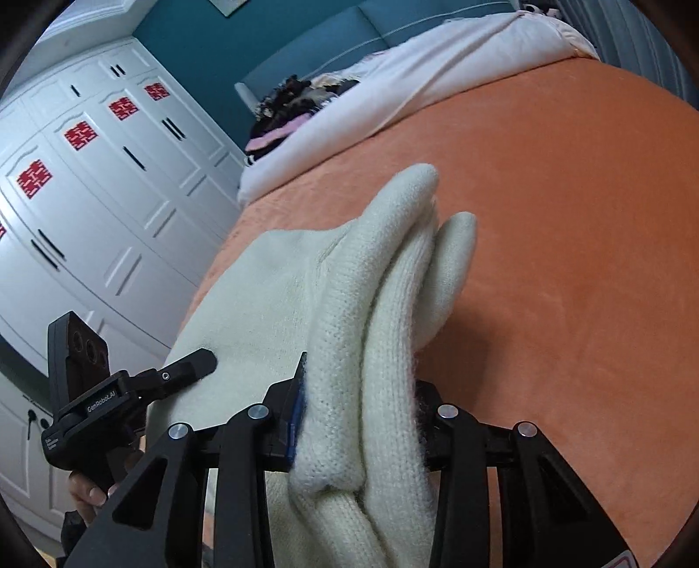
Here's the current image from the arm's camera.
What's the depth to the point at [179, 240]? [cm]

It's about 132.9 centimetres away.

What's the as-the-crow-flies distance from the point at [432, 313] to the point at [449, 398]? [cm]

Somewhere around 13.1 centimetres.

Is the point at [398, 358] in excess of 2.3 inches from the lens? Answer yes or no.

Yes.

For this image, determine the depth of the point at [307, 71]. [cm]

Roughly 125.2 centimetres.

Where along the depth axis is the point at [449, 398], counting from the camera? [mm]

206 millimetres or so.

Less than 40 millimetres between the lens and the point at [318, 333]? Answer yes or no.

No.

